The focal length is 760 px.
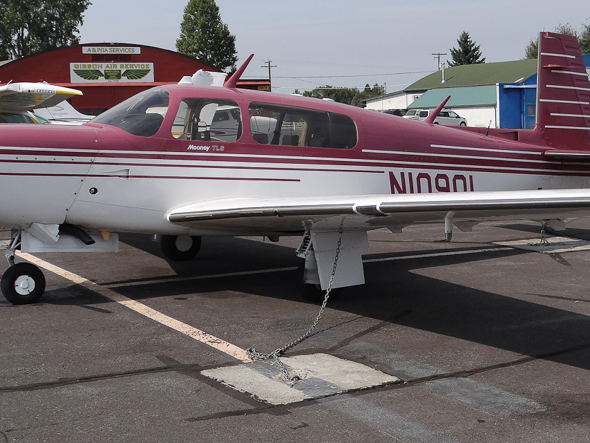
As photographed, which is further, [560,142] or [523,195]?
[560,142]

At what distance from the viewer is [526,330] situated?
6.51 meters

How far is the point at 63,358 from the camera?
231 inches

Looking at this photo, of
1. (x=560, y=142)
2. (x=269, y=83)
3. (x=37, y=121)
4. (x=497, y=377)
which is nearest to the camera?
(x=497, y=377)

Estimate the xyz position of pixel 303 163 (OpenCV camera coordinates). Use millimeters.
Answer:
(94, -621, 8054)

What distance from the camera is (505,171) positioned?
368 inches

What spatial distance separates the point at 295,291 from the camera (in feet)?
26.8

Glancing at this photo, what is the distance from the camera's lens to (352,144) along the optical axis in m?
8.34

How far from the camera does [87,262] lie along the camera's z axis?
9.85 m

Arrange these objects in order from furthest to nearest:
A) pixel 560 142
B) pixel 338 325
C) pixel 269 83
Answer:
1. pixel 269 83
2. pixel 560 142
3. pixel 338 325

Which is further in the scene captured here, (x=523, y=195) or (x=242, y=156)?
(x=242, y=156)

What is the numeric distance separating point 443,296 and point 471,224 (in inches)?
40.7

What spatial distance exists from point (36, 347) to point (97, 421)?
1752mm

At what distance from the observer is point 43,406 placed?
16.1ft

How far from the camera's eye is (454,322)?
22.3 feet

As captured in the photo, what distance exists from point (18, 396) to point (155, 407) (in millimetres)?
950

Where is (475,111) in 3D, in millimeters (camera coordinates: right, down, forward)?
(15807, -9602, 65093)

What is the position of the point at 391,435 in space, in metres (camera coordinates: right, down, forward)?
(0.55, 1.20, 4.34)

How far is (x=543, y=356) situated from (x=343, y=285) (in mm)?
2169

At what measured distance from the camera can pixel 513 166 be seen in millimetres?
9421

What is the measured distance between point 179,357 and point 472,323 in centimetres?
261

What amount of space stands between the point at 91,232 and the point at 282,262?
2805mm
